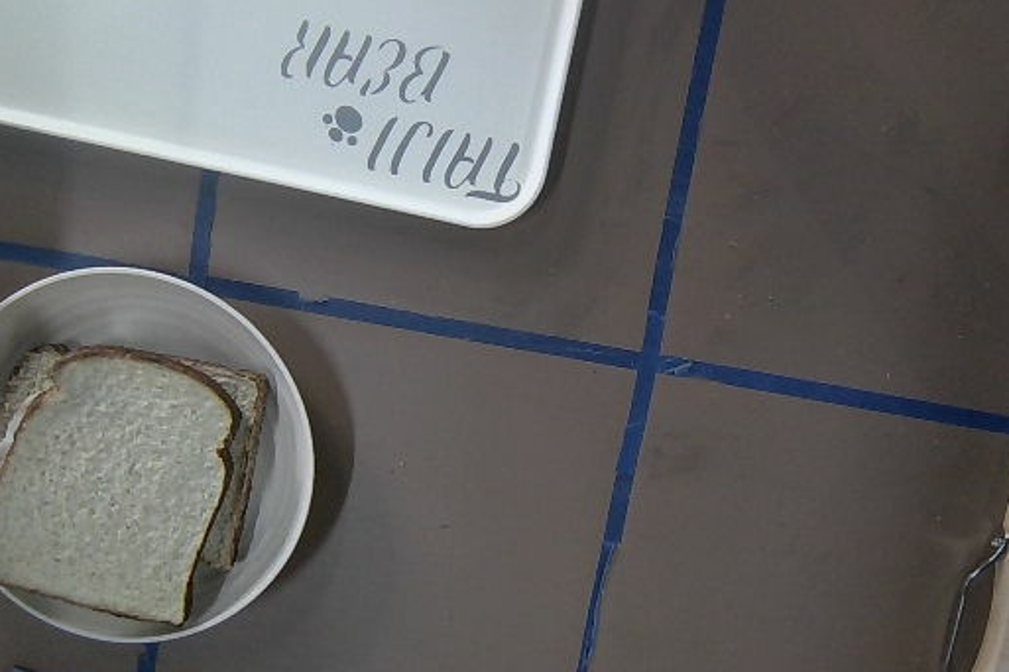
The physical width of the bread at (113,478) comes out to 102 millimeters.
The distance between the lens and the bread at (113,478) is 463 millimeters.
